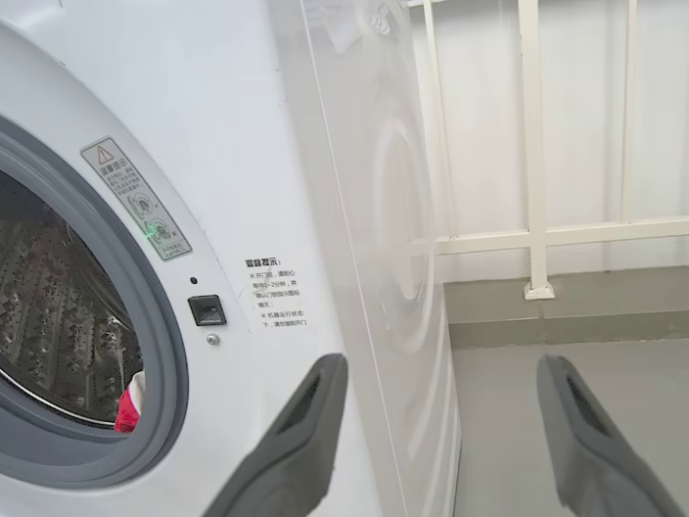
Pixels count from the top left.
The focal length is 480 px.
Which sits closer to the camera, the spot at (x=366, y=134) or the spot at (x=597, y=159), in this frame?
the spot at (x=366, y=134)
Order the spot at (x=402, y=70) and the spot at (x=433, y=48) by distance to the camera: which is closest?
the spot at (x=402, y=70)
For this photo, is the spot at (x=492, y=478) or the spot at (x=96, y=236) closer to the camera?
the spot at (x=96, y=236)
